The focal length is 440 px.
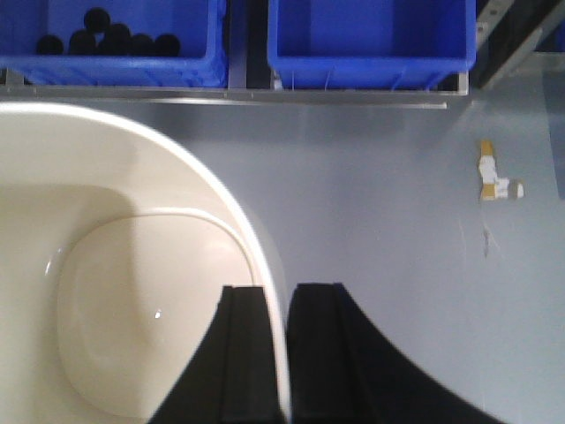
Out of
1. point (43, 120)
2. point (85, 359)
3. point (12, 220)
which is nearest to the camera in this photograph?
point (43, 120)

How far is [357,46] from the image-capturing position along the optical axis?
4.052 ft

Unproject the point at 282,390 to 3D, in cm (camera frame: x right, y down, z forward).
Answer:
(0.0, 3.7, 8.4)

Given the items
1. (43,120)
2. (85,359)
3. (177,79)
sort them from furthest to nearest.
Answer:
1. (177,79)
2. (85,359)
3. (43,120)

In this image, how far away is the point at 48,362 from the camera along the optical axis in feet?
0.65

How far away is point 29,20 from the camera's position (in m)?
1.22

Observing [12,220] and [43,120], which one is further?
[12,220]

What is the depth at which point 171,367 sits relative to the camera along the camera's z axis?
0.20 m

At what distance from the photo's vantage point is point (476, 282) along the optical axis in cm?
102.9

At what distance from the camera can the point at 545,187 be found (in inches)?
42.87

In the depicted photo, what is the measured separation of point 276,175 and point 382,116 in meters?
0.32

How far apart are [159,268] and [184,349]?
0.122 ft

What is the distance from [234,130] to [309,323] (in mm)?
1102

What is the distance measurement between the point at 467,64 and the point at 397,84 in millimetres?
161

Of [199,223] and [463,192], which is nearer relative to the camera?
[199,223]

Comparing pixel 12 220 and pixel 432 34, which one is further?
pixel 432 34

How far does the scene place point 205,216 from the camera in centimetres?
17.9

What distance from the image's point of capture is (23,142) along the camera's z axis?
12.9 centimetres

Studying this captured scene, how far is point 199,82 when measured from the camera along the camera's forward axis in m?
1.07

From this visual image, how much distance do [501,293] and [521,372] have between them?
0.569 ft

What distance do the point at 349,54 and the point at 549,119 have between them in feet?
1.80

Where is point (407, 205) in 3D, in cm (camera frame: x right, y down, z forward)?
(30.9, 2.0, 108.2)

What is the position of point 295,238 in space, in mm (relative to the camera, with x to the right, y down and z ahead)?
(32, 102, 1093)
